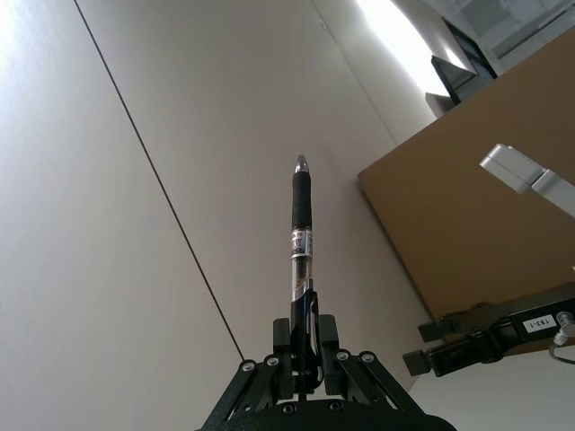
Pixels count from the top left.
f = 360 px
Question: For the flat brown board at 467,233 and the point at 486,350, whose distance to the camera is larger?
Answer: flat brown board at 467,233

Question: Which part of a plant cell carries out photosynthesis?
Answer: The chloroplast

Question: How far does the camera sit from the point at 524,305, in cm? Just the number.
Answer: 29.6

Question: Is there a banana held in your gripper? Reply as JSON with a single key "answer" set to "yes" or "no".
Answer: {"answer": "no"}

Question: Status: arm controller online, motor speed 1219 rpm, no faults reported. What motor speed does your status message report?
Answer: 1219 rpm

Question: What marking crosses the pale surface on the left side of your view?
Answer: A thin, dark diagonal line

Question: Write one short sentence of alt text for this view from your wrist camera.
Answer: A black robot gripper holds a pen upright in front of a pale panelled surface.

